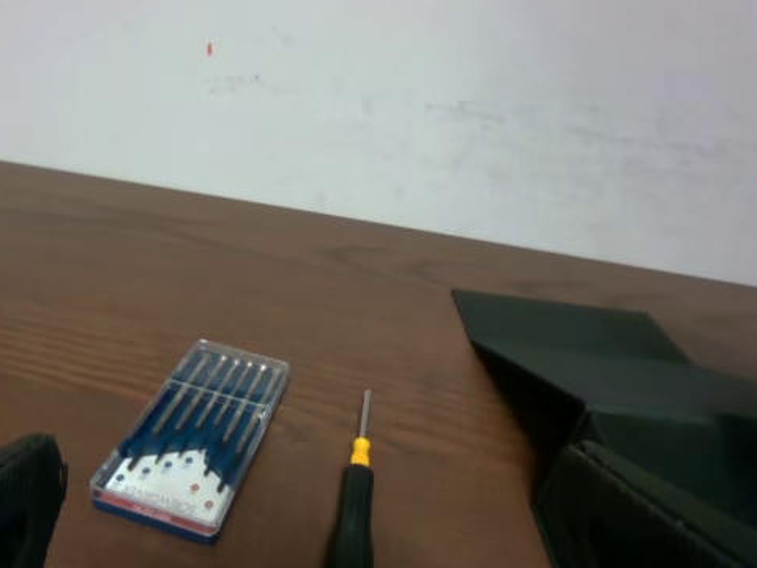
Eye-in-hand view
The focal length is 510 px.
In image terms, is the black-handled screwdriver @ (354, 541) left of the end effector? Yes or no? no
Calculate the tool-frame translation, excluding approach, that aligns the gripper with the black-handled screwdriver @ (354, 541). right: 20mm and down: 151mm
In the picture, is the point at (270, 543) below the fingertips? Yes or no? yes
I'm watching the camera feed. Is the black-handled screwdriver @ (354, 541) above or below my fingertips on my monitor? below
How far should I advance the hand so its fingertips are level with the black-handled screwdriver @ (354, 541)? about 98mm
